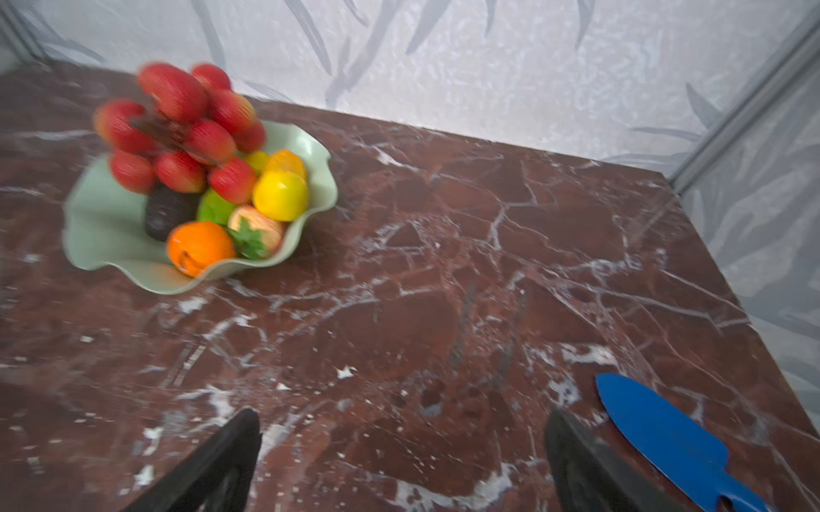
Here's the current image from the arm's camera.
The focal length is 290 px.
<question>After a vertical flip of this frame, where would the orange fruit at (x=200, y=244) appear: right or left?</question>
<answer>Left.</answer>
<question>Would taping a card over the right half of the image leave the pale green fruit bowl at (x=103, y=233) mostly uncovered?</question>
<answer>Yes.</answer>
